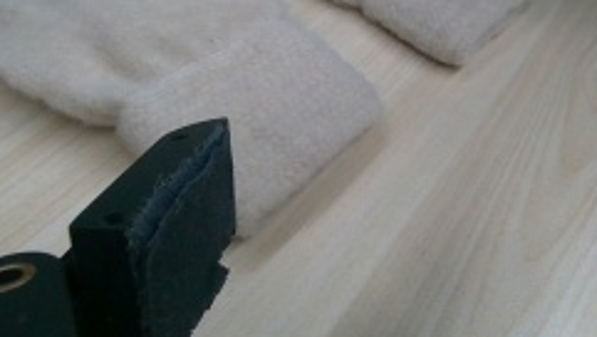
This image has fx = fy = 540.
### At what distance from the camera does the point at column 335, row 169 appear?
Around 18.1 centimeters.

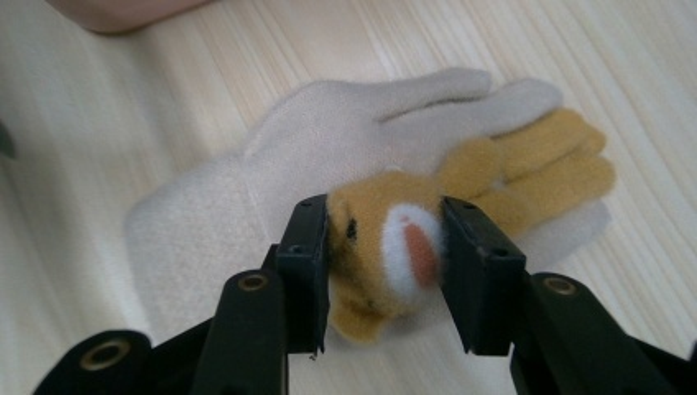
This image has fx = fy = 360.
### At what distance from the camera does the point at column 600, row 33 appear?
Around 19.0 centimeters.

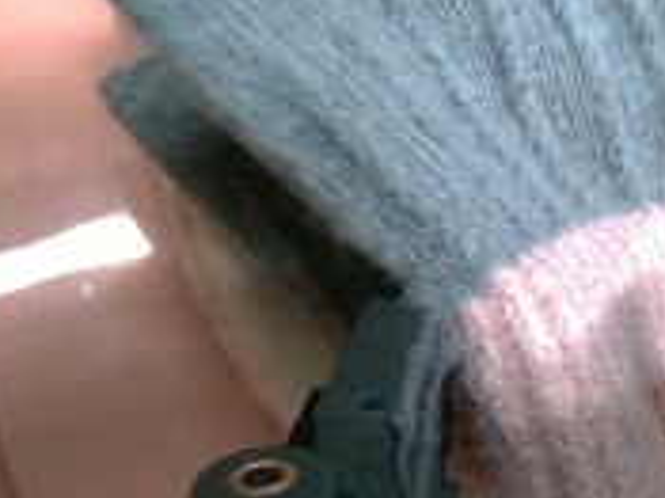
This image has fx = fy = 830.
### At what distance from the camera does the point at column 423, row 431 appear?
Around 8.6 centimeters.

